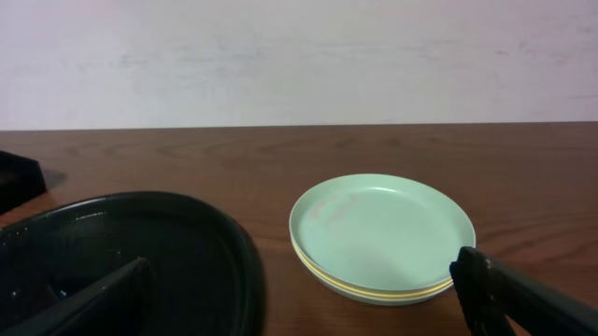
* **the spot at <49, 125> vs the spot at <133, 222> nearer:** The spot at <133, 222>
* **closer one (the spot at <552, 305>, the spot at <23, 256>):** The spot at <552, 305>
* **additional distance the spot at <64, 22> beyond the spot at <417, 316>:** 31.2 cm
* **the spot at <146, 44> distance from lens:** 57.2 cm
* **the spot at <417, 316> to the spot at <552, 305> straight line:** 22.4 cm
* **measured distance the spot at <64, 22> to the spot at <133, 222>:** 45.4 cm
